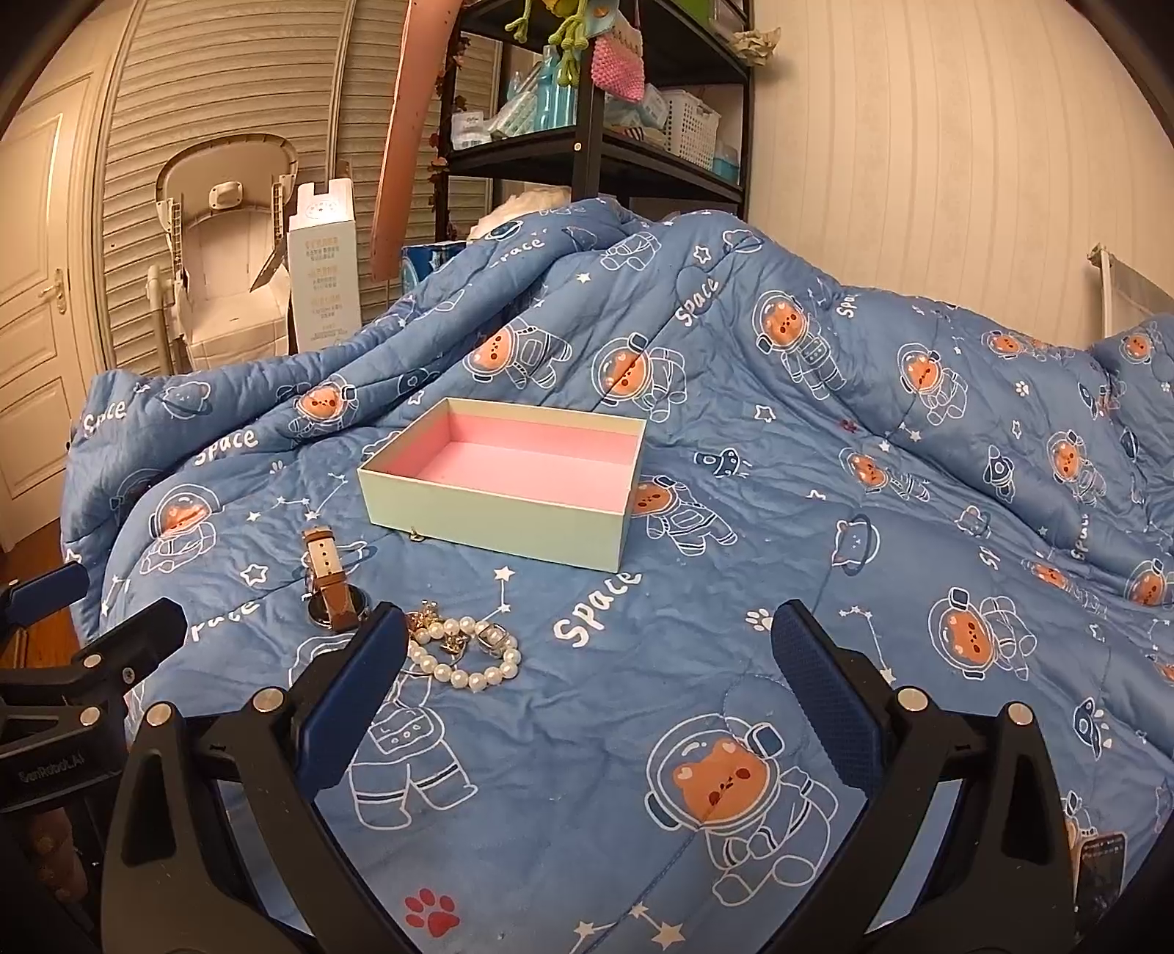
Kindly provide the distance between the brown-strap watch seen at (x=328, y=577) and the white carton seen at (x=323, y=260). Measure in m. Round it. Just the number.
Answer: 0.59
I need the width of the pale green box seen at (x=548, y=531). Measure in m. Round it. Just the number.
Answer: 0.21
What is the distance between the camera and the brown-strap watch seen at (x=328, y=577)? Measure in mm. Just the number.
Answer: 216
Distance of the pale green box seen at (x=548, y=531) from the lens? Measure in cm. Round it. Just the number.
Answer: 29
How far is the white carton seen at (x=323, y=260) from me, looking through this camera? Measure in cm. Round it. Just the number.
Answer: 56
